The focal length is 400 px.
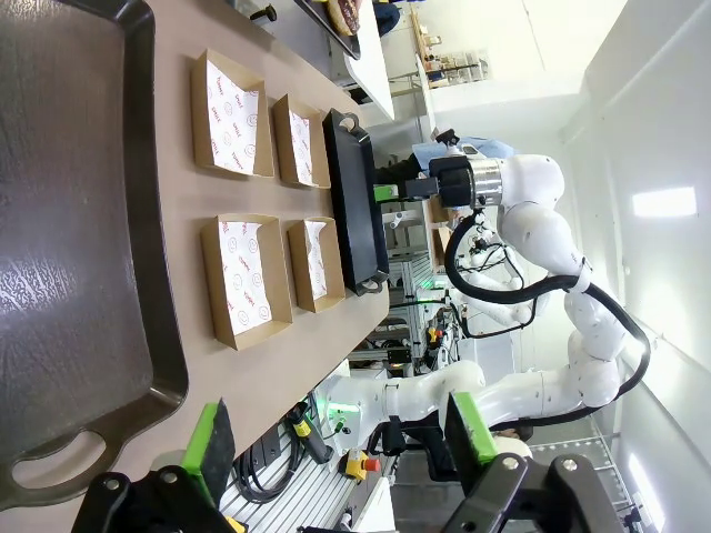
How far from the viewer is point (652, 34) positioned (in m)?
1.736

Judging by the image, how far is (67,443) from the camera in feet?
0.734

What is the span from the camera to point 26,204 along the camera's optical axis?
0.709 ft

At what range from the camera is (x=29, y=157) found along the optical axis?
0.218 m

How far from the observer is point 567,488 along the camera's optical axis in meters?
0.073

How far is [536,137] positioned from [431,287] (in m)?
2.649

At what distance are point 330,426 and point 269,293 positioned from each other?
0.560 meters

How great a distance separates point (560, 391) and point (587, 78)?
3.768 metres

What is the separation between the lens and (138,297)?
1.053 feet

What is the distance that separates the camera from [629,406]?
10.285 feet

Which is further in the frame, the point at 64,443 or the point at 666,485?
the point at 666,485

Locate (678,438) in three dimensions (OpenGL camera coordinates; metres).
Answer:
(2.471, -1.225, -2.102)

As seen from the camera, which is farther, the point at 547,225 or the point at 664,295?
the point at 664,295

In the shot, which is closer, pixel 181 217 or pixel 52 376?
pixel 52 376

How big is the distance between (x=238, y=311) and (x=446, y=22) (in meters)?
4.769

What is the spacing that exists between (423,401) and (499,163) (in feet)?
1.999

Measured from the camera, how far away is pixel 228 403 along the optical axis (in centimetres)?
42.5

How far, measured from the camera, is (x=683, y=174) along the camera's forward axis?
1894 millimetres

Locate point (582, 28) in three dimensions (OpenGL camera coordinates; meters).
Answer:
(2.462, 2.588, -3.159)

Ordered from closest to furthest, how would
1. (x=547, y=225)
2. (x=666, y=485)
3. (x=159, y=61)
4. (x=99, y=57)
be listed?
(x=99, y=57)
(x=159, y=61)
(x=547, y=225)
(x=666, y=485)

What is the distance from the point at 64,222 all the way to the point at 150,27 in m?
0.207

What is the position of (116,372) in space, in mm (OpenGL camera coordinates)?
(-190, -80, -286)

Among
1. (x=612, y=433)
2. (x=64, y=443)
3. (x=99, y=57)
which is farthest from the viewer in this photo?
(x=612, y=433)
